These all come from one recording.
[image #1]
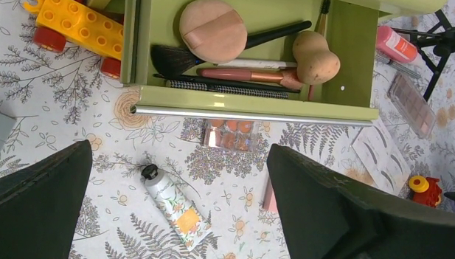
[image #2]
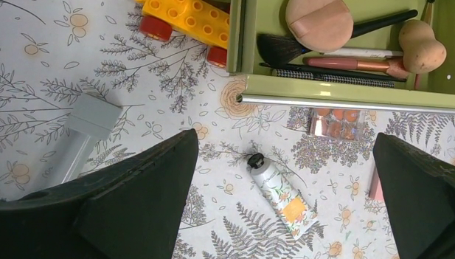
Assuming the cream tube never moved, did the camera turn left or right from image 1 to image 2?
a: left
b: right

a

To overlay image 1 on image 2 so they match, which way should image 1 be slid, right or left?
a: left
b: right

b

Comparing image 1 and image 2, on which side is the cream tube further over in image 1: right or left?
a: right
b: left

b

